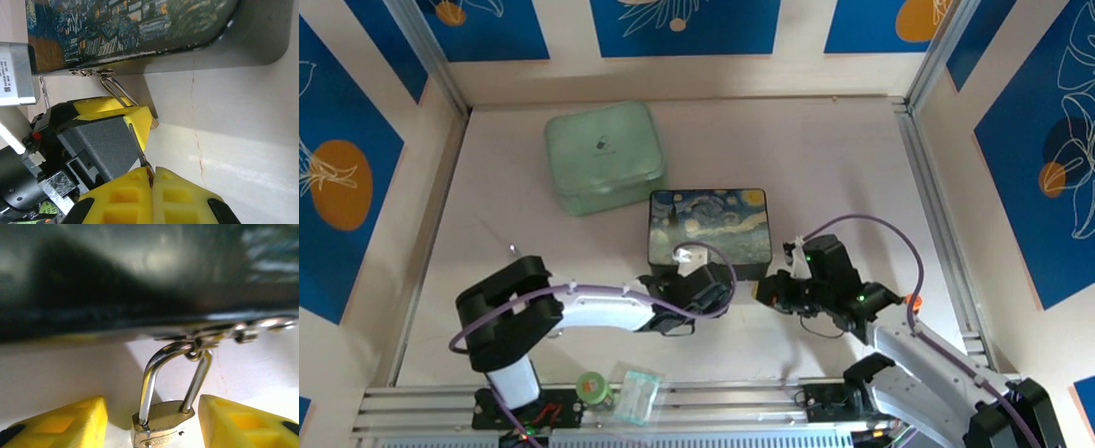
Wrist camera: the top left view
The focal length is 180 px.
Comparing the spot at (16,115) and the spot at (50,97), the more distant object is the spot at (50,97).
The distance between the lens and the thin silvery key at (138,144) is 0.140 m.
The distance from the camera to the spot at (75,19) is 0.121 m.
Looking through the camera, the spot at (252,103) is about 0.126 m away.
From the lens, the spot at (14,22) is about 0.633 m away.
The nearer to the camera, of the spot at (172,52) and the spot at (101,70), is the spot at (172,52).
